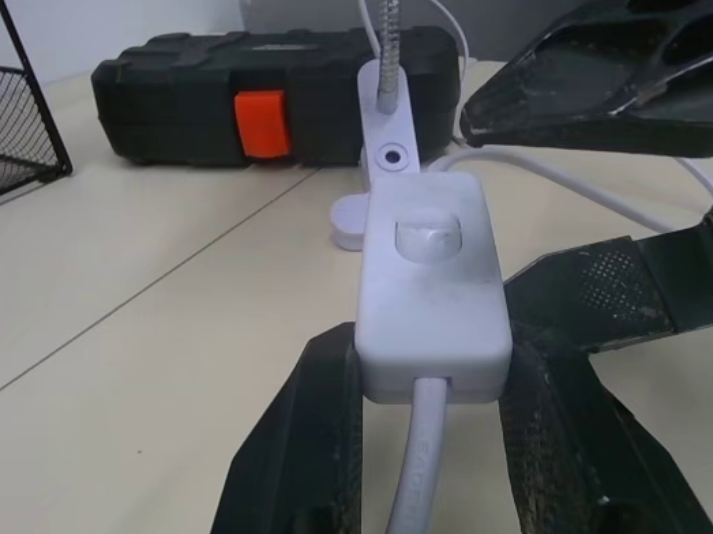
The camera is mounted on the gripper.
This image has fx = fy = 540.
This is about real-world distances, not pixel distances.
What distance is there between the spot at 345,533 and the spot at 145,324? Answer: About 19.9 centimetres.
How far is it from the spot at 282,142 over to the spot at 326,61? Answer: About 5.8 centimetres.
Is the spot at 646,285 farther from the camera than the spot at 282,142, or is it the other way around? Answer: The spot at 282,142.
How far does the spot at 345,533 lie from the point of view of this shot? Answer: About 6.2 centimetres.
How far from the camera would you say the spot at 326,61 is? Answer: About 34.7 centimetres.
